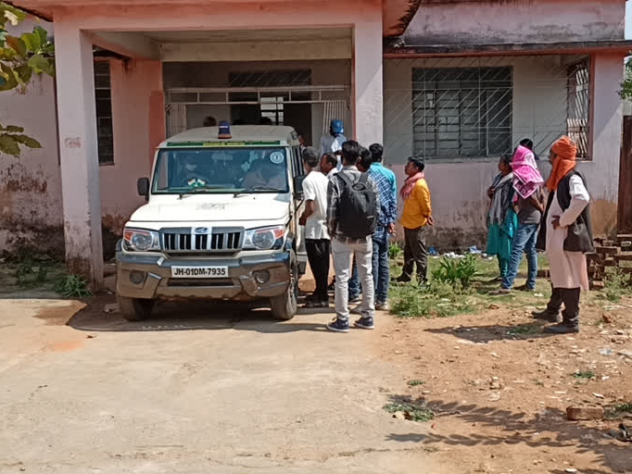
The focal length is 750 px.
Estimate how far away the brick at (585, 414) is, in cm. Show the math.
Opposite edges: (565, 413), (604, 413)
True span ~ 24.9 cm
Span in the image = 604 - 565 = 39 px
Distance from the camera = focal length * true span / span in the image = 750 * 24.9 / 39 = 478.8 cm
